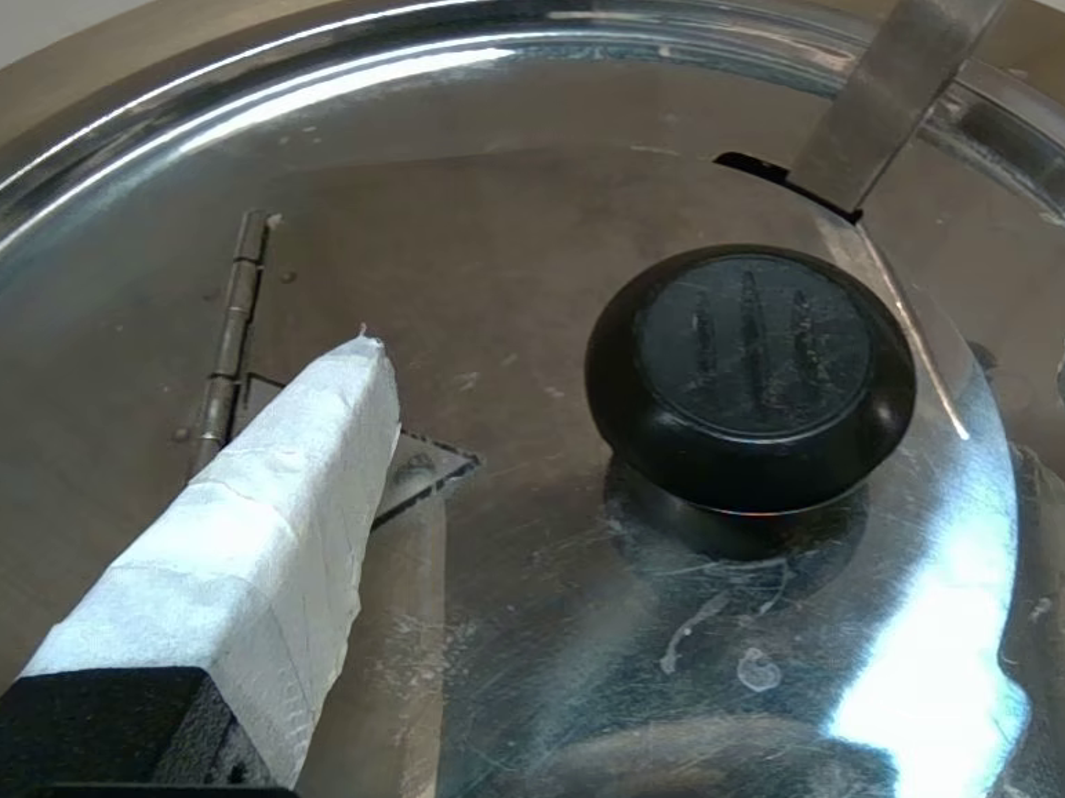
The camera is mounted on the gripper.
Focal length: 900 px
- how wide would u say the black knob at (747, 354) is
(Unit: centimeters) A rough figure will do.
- 4 cm
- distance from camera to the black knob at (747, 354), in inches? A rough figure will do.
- 5 in
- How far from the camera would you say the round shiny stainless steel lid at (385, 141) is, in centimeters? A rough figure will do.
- 18 cm
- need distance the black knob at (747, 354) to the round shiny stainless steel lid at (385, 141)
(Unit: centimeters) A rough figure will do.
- 10 cm
